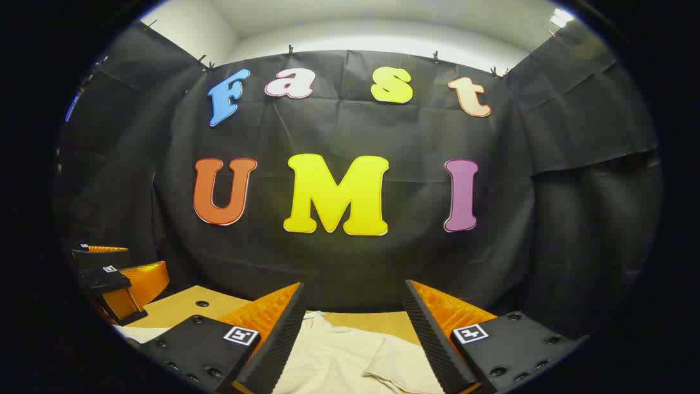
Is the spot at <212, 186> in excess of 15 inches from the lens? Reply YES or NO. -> YES
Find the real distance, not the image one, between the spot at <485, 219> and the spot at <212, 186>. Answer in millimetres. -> ~1101 millimetres
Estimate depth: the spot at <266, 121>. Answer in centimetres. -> Somewhere near 73.9 centimetres.
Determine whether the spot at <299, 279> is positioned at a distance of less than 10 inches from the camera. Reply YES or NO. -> NO
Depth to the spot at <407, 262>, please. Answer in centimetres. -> About 66.5 centimetres.
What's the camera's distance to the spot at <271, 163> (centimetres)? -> I'd estimate 71.8 centimetres.
